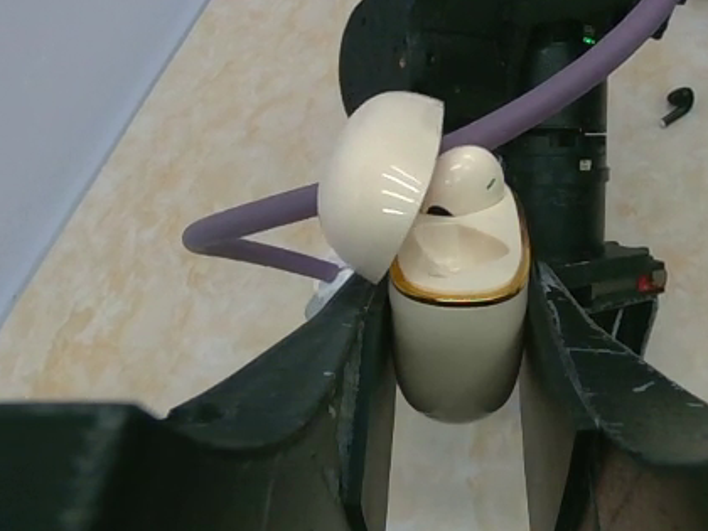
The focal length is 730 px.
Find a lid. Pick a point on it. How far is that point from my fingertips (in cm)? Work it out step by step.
Where the fingertips would meet: pixel (455, 282), depth ≈ 14.9 cm
Lid: pixel (386, 152), depth ≈ 11.1 cm
Ahead = object depth − fingertip depth = 11.1 − 14.9 = -3.8 cm
Right of the fingertips ≈ -1.0 cm
Down from the fingertips ≈ -2.5 cm
Total distance = √(ahead² + right² + down²) = √((-3.8)² + (-1.0)² + (-2.5)²) = 4.7 cm
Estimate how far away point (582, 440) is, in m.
0.063
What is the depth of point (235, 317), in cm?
52.2
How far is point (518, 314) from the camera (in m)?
0.112
